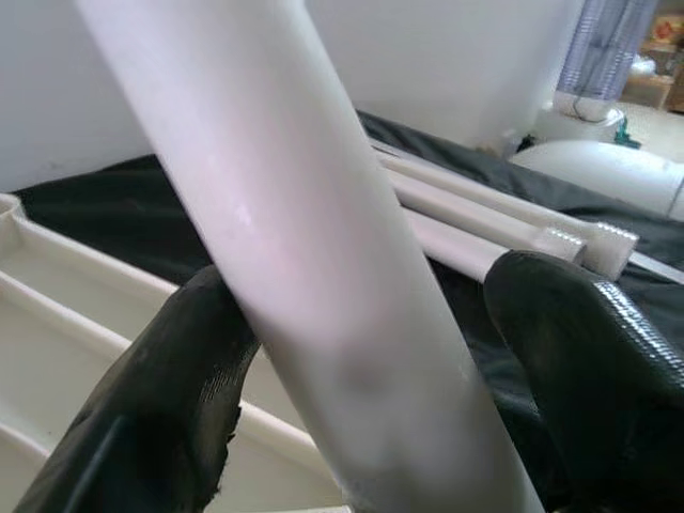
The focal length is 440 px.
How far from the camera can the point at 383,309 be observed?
69 mm

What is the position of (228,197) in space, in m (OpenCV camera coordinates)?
(-0.018, -0.009, 0.068)

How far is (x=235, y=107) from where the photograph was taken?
0.216 feet

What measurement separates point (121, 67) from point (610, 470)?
9.8cm

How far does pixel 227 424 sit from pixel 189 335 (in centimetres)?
1.8

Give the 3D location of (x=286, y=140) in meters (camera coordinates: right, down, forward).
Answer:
(-0.009, -0.018, 0.067)

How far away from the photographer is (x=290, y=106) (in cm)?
6.8

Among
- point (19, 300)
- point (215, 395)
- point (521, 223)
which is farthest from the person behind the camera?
point (521, 223)

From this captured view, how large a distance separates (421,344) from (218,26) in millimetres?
58

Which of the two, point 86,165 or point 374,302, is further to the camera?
point 86,165

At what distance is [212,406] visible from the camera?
0.067 meters

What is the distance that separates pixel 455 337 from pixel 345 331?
22 millimetres

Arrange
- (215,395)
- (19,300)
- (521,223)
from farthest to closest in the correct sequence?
(521,223) > (19,300) > (215,395)

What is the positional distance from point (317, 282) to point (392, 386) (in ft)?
0.069

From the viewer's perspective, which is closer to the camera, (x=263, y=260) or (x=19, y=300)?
(x=263, y=260)

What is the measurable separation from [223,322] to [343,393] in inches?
0.92

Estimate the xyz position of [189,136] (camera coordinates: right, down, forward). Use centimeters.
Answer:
(-2.5, -1.9, 6.9)

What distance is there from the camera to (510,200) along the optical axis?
1.549 feet

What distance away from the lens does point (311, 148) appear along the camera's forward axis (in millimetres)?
68

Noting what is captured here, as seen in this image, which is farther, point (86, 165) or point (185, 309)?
point (86, 165)

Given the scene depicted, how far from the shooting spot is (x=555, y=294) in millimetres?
75

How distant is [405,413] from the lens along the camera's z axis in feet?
0.233

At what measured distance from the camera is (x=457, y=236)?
0.455m
